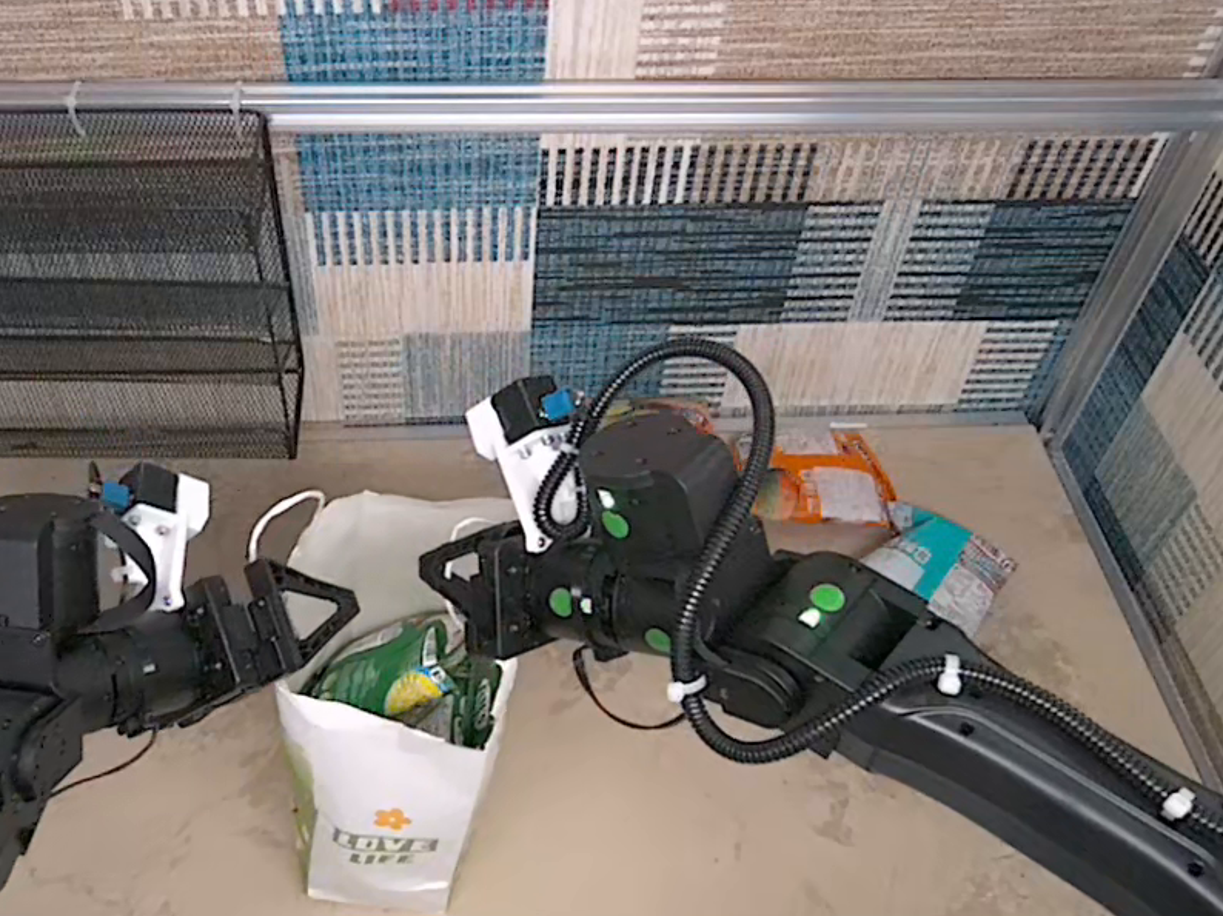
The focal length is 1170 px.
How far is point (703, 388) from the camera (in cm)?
126.5
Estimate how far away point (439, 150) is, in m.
1.035
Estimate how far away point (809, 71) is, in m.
0.986
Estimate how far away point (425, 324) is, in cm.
118.3
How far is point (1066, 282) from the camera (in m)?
1.166
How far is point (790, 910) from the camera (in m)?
0.912
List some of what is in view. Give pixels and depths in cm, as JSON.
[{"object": "black wire mesh shelf", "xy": [74, 282], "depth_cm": 112.9}]
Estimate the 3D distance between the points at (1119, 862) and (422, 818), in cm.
42.9
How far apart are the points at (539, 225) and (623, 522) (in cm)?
62.9
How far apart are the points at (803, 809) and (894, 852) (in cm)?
7.6
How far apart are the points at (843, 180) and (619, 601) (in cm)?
66.6
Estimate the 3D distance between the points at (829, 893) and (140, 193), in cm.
83.6
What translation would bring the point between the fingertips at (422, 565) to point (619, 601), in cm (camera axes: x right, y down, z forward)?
10.3, 1.6, -12.6
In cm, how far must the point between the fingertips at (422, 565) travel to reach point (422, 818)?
18.0
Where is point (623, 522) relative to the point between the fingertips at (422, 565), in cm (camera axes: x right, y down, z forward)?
9.8, -2.3, -17.2
